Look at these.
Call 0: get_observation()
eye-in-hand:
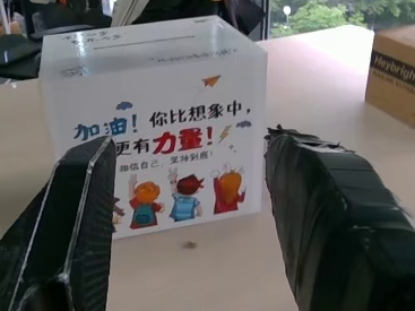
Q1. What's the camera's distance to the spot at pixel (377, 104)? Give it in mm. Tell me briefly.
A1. Roughly 558 millimeters.

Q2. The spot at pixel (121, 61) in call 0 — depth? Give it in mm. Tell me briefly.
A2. Close to 290 millimeters.

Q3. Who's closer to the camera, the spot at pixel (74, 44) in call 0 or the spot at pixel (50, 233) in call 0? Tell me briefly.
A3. The spot at pixel (50, 233) in call 0 sits closer.

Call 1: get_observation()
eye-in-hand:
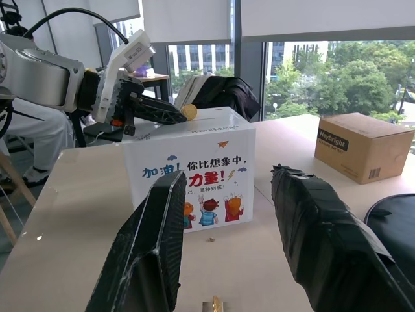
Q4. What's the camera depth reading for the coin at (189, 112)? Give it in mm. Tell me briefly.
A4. 351 millimeters, roughly.

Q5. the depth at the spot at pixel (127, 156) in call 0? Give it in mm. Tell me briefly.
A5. 310 millimeters, roughly.

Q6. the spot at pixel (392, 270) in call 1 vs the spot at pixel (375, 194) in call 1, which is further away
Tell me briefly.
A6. the spot at pixel (375, 194) in call 1

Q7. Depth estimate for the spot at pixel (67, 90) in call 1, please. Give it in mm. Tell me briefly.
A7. Close to 291 millimeters.

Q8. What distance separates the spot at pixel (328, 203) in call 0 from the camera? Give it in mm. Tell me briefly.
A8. It's about 75 millimeters away.

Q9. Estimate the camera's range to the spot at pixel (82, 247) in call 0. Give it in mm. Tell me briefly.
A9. Estimated at 68 millimeters.

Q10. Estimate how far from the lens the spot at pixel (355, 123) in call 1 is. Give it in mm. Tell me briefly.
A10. 475 millimeters, roughly.

